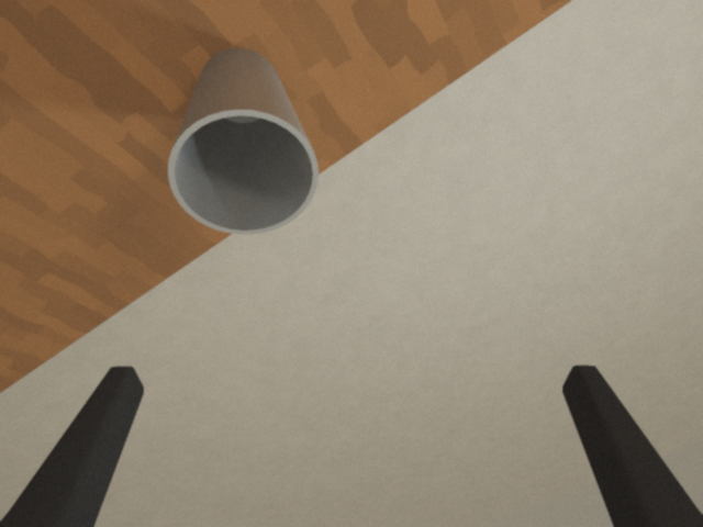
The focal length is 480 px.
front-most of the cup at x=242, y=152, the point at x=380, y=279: The cup at x=242, y=152.
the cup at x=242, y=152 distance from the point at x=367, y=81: 0.1 m.
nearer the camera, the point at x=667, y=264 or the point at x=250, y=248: The point at x=250, y=248.
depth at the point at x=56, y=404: 1.8 m.
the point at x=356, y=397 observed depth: 2.2 m.
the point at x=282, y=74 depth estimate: 0.3 m.
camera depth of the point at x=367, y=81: 0.3 m.
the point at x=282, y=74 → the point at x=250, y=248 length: 1.2 m.
